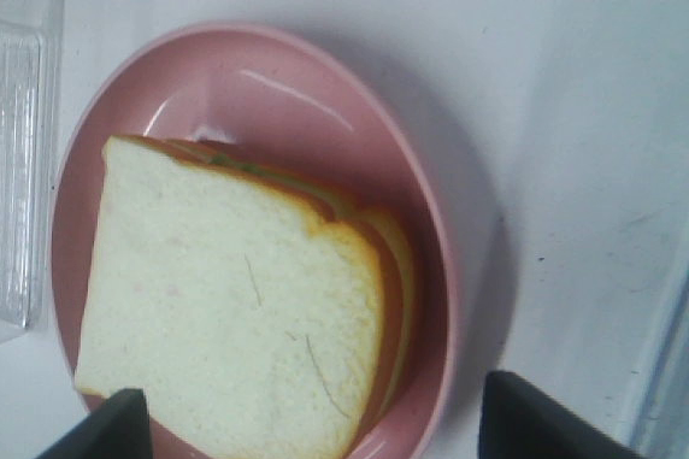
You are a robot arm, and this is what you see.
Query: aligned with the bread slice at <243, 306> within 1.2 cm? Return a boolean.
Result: False
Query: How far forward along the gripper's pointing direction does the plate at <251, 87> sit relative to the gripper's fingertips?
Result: 15.5 cm.
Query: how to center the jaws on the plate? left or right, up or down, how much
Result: Left: 1.8 cm, up: 5.3 cm.
